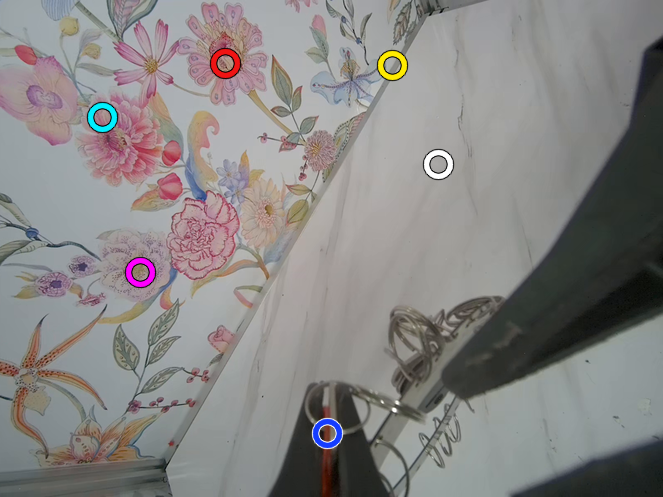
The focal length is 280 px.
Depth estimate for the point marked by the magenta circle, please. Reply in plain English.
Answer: The z-distance from the camera to the point marked by the magenta circle is 18.9 inches.
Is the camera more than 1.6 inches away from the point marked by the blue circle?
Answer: yes
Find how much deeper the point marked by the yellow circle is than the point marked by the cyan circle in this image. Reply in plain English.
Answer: How much farther the point marked by the yellow circle is than the point marked by the cyan circle from the camera: 12.7 inches.
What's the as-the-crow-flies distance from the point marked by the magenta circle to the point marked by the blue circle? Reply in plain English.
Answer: The 3D distance between the point marked by the magenta circle and the point marked by the blue circle comes to 20.7 inches.
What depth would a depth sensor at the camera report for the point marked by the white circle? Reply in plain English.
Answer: The point marked by the white circle appears at a camera distance of 19.1 inches.
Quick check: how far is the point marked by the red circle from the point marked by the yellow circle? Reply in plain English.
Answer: The distance of the point marked by the red circle from the point marked by the yellow circle is about 17.4 inches.
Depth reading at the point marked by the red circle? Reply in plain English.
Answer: Seen from the camera, the point marked by the red circle lies at a depth of 18.7 inches.
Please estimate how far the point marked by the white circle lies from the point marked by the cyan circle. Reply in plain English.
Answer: The real-world distance between the point marked by the white circle and the point marked by the cyan circle is approximately 20.6 inches.
